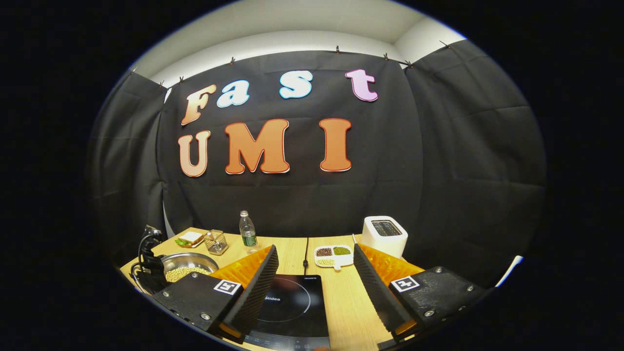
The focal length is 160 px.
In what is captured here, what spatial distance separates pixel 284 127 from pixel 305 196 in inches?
15.87

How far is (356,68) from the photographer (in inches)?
28.74

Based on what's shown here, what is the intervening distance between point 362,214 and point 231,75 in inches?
49.71

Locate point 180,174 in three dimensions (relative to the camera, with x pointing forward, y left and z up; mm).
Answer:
(717, 831, 31)

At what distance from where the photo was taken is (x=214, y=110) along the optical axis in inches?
27.73

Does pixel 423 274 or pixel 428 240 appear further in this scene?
pixel 428 240

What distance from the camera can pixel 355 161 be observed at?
0.76 m

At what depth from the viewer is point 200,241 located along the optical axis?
56.4 centimetres

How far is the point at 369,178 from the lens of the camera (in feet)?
2.53

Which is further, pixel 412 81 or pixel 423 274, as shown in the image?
pixel 412 81

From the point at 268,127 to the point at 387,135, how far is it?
63.8 centimetres

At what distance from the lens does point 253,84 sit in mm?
711

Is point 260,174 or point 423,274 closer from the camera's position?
point 423,274

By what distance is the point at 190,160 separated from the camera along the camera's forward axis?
713 mm

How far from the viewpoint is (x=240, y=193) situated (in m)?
0.75

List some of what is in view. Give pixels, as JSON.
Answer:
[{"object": "pot", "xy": [189, 262]}, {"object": "cooktop", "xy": [293, 302]}]

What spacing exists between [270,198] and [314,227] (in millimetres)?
283

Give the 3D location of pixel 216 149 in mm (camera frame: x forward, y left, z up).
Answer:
(727, 531, 182)
